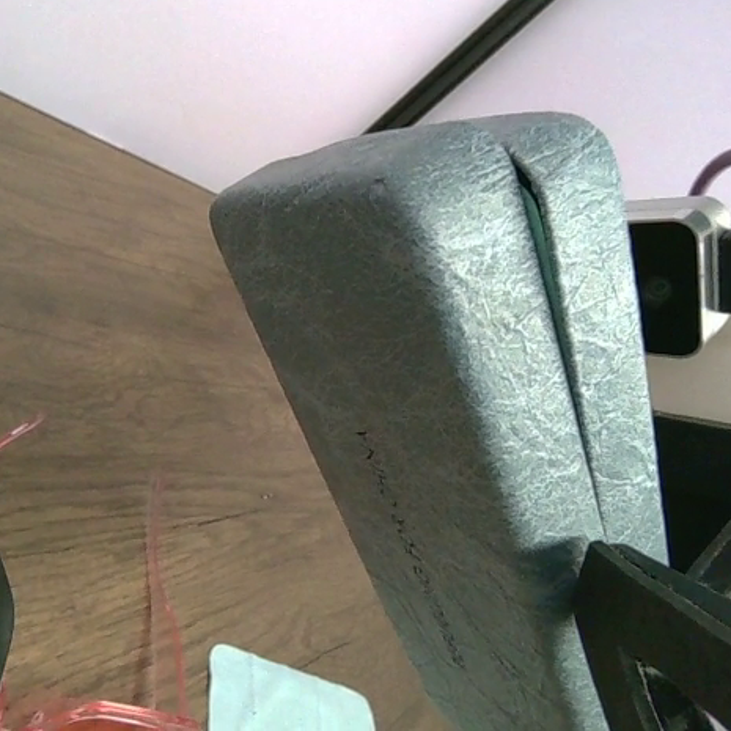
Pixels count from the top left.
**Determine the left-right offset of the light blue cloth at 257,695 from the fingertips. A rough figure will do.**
2 cm to the left

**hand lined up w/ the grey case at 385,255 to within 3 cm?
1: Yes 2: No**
2: No

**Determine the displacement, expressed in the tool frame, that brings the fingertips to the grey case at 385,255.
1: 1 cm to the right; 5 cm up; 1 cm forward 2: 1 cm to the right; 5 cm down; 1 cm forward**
1: 1 cm to the right; 5 cm up; 1 cm forward

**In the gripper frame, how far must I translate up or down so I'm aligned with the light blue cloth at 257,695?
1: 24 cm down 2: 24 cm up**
1: 24 cm down

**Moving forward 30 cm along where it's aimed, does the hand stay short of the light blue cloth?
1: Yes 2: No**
2: No

